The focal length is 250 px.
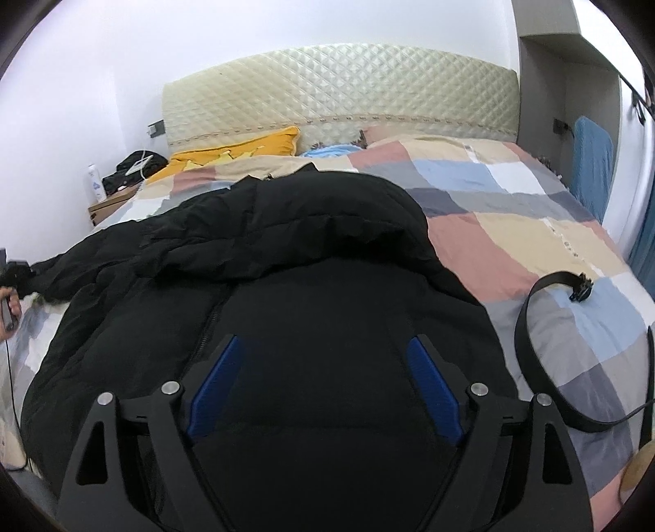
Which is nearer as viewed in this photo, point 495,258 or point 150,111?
point 495,258

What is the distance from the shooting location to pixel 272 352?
0.193m

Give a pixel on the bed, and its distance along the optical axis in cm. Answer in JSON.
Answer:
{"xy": [512, 213], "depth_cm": 47.8}

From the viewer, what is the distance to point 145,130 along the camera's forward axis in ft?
3.436

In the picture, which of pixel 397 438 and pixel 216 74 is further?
pixel 216 74

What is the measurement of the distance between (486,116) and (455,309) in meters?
1.107

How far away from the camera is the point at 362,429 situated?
0.139 meters

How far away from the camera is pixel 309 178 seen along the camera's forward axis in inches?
12.91

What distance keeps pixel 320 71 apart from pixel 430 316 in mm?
1054

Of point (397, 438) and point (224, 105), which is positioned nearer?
point (397, 438)

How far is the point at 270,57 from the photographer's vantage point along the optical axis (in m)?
0.772

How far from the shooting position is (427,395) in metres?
0.085

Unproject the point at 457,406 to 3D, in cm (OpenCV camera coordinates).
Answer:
(4.3, 4.4, 6.4)

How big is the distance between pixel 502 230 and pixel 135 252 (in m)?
0.729

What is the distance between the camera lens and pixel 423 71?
2.470 feet

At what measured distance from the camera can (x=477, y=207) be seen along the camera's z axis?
50.1 centimetres

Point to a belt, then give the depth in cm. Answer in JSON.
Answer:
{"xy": [528, 352], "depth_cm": 19.5}

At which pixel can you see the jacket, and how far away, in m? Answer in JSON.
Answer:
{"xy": [254, 262], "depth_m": 0.291}

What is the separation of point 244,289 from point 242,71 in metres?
1.074

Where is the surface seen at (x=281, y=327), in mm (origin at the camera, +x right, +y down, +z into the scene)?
(-38, 51, 217)
